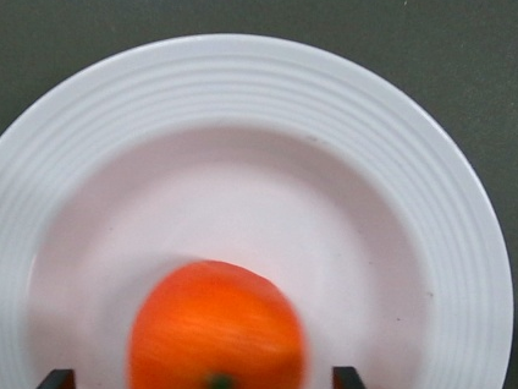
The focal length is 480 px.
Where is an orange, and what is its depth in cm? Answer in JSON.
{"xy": [216, 356], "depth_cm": 14.8}
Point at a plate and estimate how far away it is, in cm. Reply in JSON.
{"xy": [37, 206], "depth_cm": 18.6}
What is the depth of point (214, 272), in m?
0.171
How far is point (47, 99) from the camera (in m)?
0.173
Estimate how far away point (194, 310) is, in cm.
15.3
